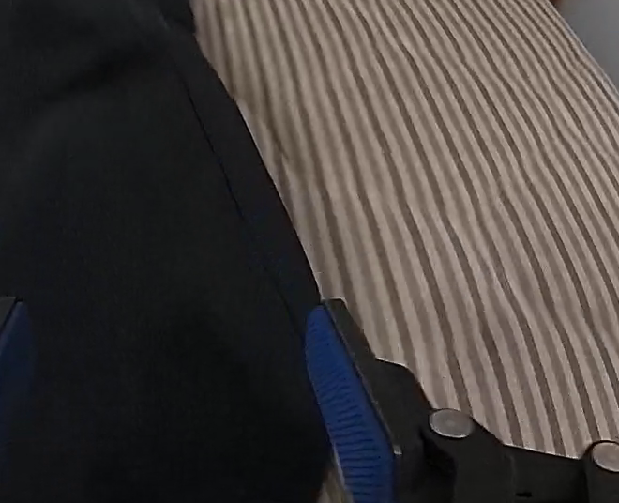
Tell me which of the surface at (367, 283) and the surface at (503, 81) is more distant from the lens.
(a) the surface at (503, 81) (b) the surface at (367, 283)
(a)
Between the surface at (586, 397) and the surface at (73, 486), what's closest to the camera?
(a) the surface at (73, 486) (b) the surface at (586, 397)
(a)
how far away is the surface at (3, 191) from the camera in this shot
(a) 15.2 inches (b) 7.3 inches (c) 31.3 inches
(b)
Give the depth of the surface at (178, 452) relative to the camera.
(a) 11.6 inches (b) 6.0 inches
(b)
